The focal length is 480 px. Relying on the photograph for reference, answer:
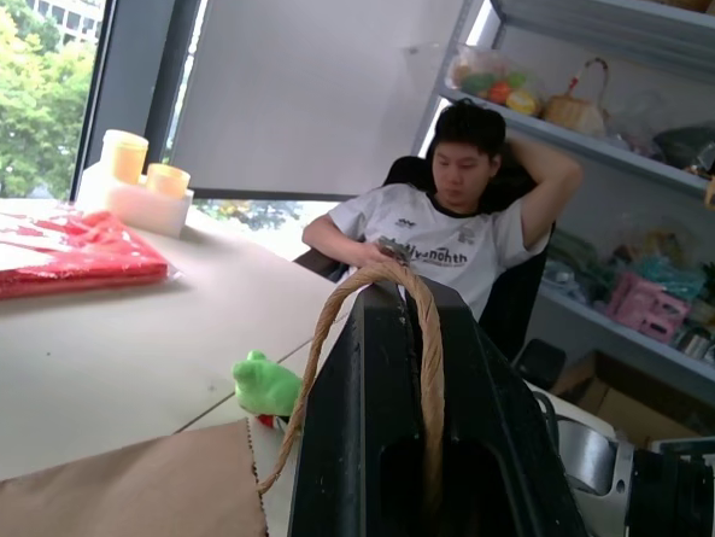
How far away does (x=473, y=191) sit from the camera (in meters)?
1.06

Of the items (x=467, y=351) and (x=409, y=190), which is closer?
(x=467, y=351)

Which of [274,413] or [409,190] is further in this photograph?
[409,190]

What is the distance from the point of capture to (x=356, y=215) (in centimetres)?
123.7

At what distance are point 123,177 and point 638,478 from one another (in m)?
0.68

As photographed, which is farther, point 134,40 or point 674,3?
point 674,3

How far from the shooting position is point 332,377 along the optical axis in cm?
7.1

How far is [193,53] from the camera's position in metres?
0.96

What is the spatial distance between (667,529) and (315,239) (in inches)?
40.28

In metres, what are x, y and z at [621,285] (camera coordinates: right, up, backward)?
(0.840, -0.054, -1.510)

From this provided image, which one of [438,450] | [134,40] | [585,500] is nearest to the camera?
[438,450]

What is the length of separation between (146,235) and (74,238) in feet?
0.49

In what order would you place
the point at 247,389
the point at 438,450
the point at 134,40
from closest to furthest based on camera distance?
the point at 438,450 → the point at 247,389 → the point at 134,40

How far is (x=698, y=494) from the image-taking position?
28.0 centimetres

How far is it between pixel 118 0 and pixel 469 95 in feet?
3.45

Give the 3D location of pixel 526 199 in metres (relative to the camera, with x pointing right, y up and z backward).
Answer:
(0.382, 0.156, -1.076)

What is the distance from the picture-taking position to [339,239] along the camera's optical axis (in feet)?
3.94

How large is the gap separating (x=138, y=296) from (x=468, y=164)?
0.74m

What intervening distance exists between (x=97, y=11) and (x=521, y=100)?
117.6 centimetres

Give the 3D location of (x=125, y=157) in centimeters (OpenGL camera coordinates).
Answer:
(-32.6, 15.6, -66.0)

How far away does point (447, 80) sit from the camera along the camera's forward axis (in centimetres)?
160.9

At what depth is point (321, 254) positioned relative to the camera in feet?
4.01

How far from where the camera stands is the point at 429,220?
1133 millimetres
